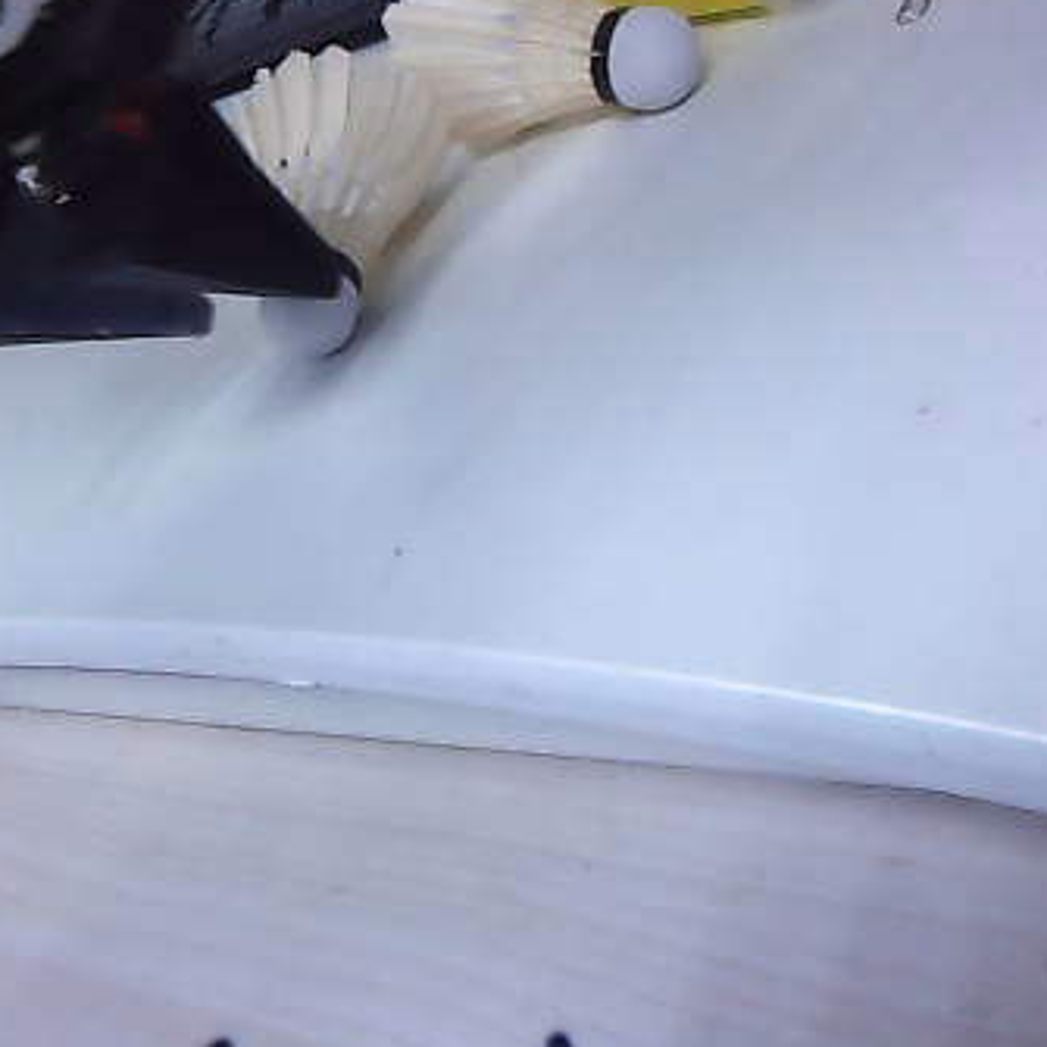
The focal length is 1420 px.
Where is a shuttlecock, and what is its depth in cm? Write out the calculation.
Location: (520, 51)
Endpoints: (390, 6), (655, 108)
Size in the image = √((655 - 390)² + (108 - 6)²) = 284 px
Physical size ≈ 8.2 cm
Depth = focal length · physical size / size in the image = 1420 · 8.2 / 284 = 41.0 cm
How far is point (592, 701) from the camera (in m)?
0.242
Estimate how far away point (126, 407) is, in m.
0.425
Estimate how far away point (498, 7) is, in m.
0.396
